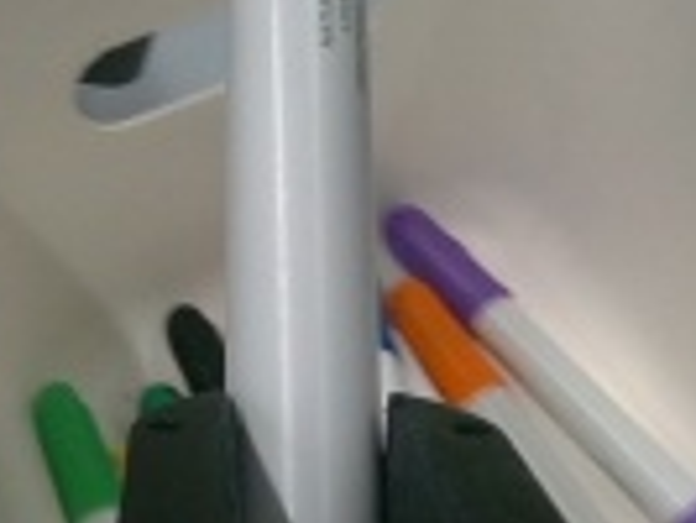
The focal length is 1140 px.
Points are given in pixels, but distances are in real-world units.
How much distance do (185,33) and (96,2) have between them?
0.628 feet

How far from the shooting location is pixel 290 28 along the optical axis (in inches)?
4.61

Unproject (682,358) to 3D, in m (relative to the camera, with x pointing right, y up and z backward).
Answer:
(0.090, -0.027, -0.323)

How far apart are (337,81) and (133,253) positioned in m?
0.221

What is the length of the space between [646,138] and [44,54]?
0.499 feet

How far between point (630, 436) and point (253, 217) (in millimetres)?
238

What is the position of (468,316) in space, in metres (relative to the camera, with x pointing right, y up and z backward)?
(0.034, -0.017, -0.344)

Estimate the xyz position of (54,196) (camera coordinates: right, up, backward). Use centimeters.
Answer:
(-7.8, 1.7, -29.7)

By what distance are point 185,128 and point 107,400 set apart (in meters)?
0.083

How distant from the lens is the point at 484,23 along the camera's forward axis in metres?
0.319

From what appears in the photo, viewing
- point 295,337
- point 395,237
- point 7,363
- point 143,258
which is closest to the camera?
point 295,337

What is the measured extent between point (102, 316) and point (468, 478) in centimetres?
26.3

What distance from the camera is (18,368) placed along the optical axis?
29.2 centimetres

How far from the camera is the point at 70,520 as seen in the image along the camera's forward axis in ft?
0.951

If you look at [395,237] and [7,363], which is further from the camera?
[395,237]

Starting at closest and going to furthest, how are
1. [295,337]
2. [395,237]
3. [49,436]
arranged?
[295,337] → [49,436] → [395,237]

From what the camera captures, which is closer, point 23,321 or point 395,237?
point 23,321

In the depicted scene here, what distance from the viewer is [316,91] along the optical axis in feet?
0.373

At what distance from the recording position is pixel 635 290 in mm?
333

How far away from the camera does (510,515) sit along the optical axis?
0.080 metres

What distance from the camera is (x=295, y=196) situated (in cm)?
10.7

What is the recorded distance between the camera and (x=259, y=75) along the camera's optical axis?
0.116 metres
